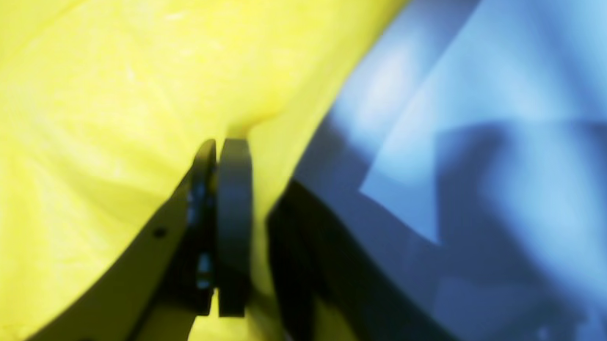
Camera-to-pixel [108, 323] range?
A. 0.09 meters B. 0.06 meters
B
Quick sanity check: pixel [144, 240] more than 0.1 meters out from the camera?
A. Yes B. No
B
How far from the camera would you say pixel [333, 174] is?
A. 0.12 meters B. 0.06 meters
A
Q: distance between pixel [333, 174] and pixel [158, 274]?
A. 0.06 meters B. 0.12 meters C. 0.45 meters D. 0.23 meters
A
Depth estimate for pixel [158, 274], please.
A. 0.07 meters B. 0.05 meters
A
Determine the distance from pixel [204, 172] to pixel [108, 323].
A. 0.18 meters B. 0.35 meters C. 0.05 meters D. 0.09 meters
C
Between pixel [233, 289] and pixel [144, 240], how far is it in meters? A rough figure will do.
0.02 meters
